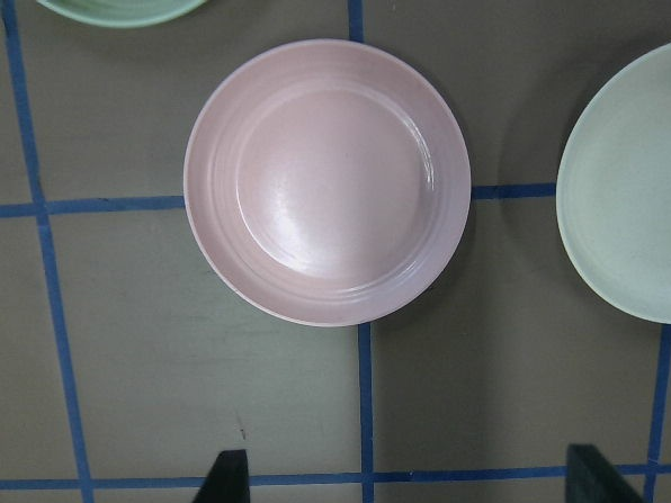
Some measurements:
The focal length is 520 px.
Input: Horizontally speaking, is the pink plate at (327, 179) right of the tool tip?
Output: No
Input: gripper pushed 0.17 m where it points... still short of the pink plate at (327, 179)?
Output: Yes
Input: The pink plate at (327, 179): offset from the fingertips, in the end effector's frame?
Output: Left 0.041 m, up 0.100 m and forward 0.240 m
